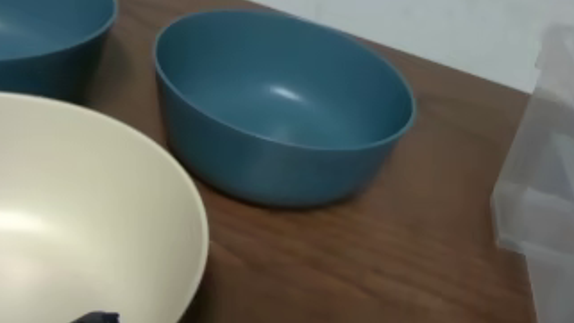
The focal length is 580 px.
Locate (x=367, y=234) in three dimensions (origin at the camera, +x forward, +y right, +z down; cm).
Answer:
(36.7, 5.2, 4.6)

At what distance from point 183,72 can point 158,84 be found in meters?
0.069

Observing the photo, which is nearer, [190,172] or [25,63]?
[25,63]

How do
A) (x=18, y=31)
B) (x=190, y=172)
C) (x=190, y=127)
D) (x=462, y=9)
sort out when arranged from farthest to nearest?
(x=462, y=9)
(x=18, y=31)
(x=190, y=172)
(x=190, y=127)

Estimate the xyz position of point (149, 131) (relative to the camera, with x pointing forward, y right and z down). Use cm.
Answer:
(40.5, -8.8, -2.1)

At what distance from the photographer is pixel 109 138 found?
0.291 m

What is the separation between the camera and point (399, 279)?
1.118ft

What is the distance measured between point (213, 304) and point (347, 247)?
0.299 ft

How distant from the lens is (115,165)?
292 mm

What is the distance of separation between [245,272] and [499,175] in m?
0.207

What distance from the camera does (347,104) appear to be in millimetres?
443

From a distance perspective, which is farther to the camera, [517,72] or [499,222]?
[517,72]

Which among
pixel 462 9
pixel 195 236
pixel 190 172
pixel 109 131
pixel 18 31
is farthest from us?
pixel 462 9

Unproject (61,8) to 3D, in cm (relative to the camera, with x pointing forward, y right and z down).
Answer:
(43.1, -15.4, -10.8)

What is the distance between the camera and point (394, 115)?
389 mm

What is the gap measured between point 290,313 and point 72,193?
0.122 metres

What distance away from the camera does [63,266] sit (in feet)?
0.977

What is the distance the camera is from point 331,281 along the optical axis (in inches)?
12.98

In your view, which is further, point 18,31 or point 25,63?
point 18,31

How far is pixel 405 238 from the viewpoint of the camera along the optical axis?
14.61 inches

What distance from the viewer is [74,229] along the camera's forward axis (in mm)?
306

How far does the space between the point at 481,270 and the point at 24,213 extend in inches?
10.21

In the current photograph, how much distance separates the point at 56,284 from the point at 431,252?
0.690ft
